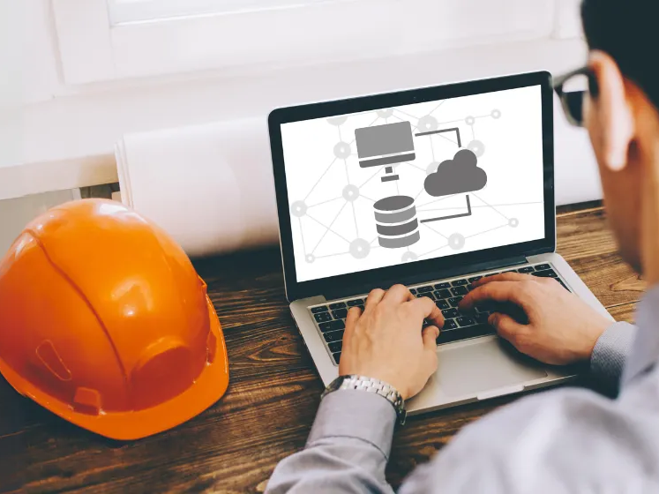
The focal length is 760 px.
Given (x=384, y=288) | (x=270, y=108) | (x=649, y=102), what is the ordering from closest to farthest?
(x=649, y=102), (x=384, y=288), (x=270, y=108)

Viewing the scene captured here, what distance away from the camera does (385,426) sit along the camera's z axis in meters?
0.80

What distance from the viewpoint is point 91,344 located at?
832mm

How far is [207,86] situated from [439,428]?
768 millimetres

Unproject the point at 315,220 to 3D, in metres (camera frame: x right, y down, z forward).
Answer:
(-0.02, -0.04, 1.03)

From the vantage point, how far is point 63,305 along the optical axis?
83cm

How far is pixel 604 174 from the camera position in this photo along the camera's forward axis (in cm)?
66

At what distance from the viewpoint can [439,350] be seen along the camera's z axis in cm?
95

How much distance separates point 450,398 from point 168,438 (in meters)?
0.32

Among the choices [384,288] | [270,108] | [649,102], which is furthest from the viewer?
[270,108]

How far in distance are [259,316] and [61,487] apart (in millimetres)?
353

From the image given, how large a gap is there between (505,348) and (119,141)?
2.05ft

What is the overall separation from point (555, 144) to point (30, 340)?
85 cm

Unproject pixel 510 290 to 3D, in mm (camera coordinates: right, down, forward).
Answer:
(235, 57, 982)

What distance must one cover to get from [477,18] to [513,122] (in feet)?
1.50

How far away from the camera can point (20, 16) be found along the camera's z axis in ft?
4.01

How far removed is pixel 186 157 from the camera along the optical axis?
3.67ft

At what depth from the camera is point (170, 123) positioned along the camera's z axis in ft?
4.15

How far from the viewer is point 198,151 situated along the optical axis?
1.12m

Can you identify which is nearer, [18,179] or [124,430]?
[124,430]

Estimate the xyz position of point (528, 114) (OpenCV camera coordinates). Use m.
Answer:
(0.28, -0.19, 1.07)

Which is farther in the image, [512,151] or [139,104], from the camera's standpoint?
[139,104]

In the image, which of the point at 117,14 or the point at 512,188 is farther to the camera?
the point at 117,14
